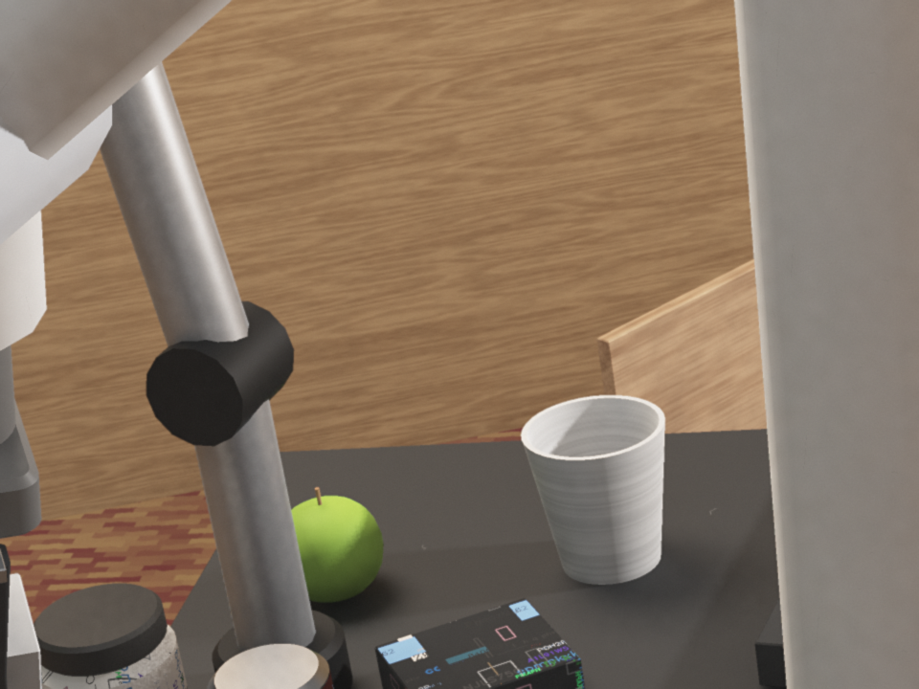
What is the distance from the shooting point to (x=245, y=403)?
112.2 cm

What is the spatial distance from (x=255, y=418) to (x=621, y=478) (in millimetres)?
218

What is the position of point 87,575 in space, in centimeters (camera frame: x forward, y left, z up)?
(325.5, 52.3, -32.5)

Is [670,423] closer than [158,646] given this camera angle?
No

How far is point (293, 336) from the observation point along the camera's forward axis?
338.3 cm

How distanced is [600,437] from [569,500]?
68 mm

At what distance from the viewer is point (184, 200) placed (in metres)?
1.105

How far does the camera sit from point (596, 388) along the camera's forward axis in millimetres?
3479

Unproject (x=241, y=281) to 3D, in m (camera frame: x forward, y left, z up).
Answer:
(3.341, 0.314, 0.090)

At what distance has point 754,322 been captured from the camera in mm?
1922

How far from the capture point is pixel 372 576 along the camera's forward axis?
1.300 metres

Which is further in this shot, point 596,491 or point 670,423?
point 670,423

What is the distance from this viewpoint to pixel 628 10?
10.716 feet

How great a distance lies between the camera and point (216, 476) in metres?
1.155

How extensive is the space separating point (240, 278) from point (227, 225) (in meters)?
0.084

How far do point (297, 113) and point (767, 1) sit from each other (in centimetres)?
263.5

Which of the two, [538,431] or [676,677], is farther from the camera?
[538,431]

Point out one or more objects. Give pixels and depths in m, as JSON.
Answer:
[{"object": "cup", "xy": [604, 490], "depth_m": 1.250}]
